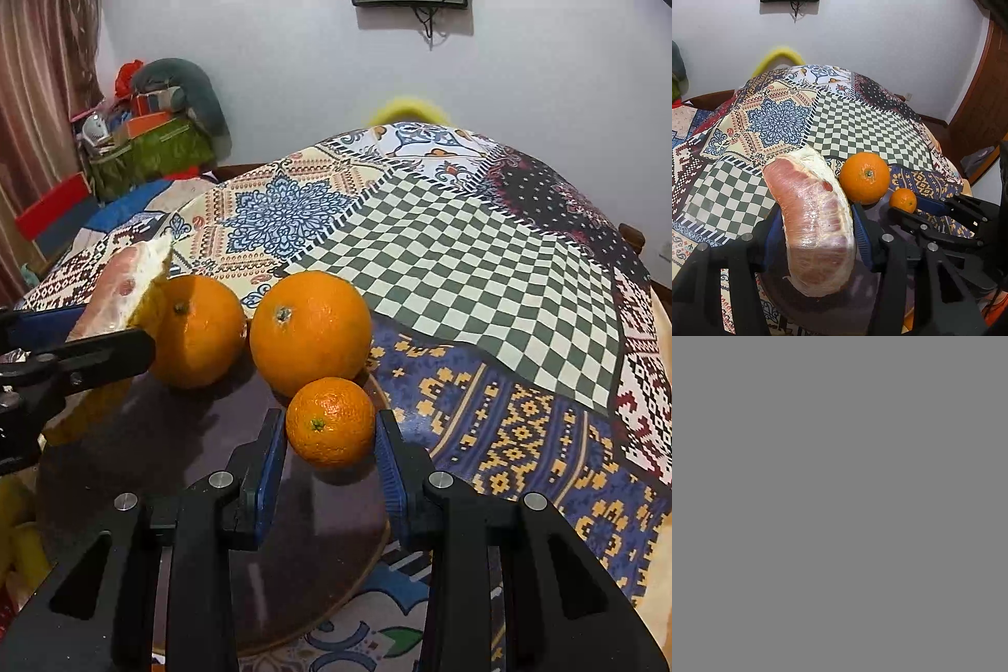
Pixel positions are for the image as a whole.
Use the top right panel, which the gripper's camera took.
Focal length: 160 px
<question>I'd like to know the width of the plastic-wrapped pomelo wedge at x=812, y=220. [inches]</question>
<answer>My estimate is 2 in.</answer>
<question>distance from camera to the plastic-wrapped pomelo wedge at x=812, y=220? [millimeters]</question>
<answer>Close to 99 mm.</answer>
